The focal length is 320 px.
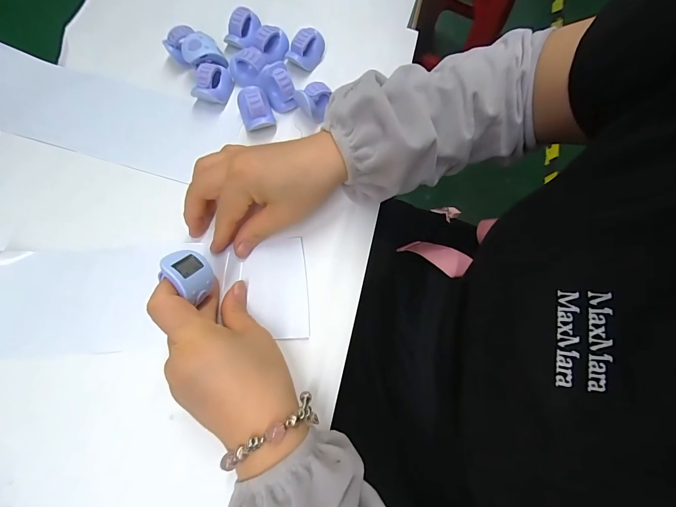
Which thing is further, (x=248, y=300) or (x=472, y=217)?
(x=472, y=217)

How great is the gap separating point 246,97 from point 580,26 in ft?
0.93

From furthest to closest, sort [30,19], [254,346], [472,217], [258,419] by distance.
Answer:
[30,19] → [472,217] → [254,346] → [258,419]

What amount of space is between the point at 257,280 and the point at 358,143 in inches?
5.49

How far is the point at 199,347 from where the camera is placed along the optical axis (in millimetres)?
193

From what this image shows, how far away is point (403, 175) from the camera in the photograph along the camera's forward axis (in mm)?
250

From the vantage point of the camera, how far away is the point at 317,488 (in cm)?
17.5

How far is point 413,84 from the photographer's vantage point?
265 mm

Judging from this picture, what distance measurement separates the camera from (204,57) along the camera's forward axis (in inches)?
12.51

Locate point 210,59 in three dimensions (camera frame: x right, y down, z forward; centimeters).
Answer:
(-12.7, -19.3, 32.1)

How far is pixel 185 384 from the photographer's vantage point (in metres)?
0.20

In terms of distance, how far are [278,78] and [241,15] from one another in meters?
0.10

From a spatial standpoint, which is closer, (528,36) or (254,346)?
(254,346)

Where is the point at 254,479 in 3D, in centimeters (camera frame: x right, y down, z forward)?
(-4.8, 12.8, 18.4)

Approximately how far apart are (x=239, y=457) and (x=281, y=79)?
307 mm

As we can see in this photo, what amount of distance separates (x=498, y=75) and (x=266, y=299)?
0.26 m

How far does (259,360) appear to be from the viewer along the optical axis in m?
0.21

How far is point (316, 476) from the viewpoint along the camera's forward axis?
0.18 m

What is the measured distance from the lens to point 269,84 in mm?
318

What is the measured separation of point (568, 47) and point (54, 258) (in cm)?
45.0

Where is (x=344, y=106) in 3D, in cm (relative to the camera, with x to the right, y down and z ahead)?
(0.5, -11.0, 24.3)

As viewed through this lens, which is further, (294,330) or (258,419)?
(294,330)

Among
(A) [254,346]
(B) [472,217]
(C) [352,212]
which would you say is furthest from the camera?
(B) [472,217]
